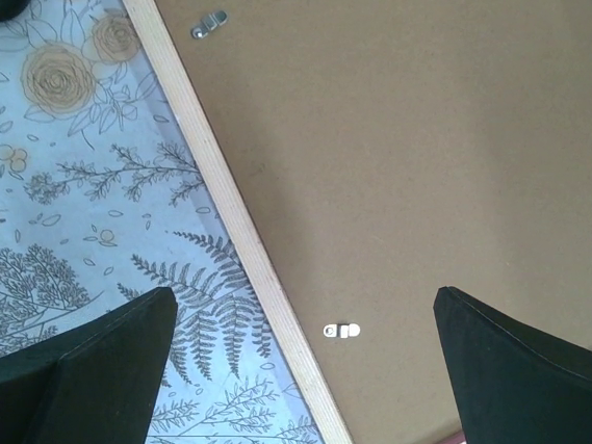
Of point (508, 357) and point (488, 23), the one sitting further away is point (488, 23).
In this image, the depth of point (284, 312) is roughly 28.3 cm.
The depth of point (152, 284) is 27.8 cm.
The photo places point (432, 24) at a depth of 28.7 cm.
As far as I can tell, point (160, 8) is 26.6 cm from the camera.
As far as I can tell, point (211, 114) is 27.4 cm from the camera.
